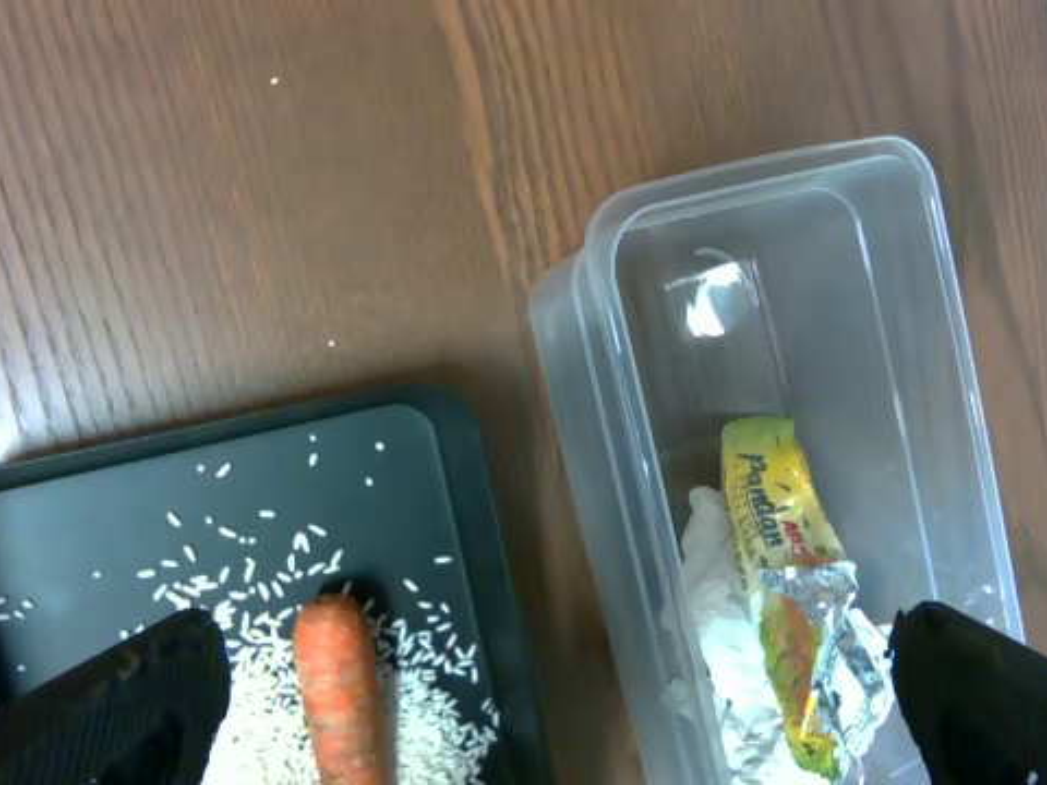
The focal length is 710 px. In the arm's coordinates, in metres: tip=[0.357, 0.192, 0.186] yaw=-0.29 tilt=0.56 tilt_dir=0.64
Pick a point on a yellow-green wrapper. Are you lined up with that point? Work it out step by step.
Yellow-green wrapper: at (790, 568)
Where the gripper would land: (373, 471)
Offset right in the image ≈ 0.163 m
Offset up in the image ≈ -0.040 m
Image right, in the arm's axes = (cos(yaw), sin(yaw)) = (cos(-0.29), sin(-0.29)) = (0.958, -0.286)
Image up, in the arm's axes = (-sin(yaw), cos(yaw)) = (0.286, 0.958)
Move = offset right × image right + offset up × image up = 0.163 × (0.958, -0.286) + (-0.040) × (0.286, 0.958) = (0.145, -0.085) m
Target = tip + move = (0.357, 0.192) + (0.145, -0.085) = (0.502, 0.107) m
Length of the move = √(0.145² + (-0.085)²) = 0.168 m
Lined up (within 0.02 m)? 0.168 ≥ 0.02, so no
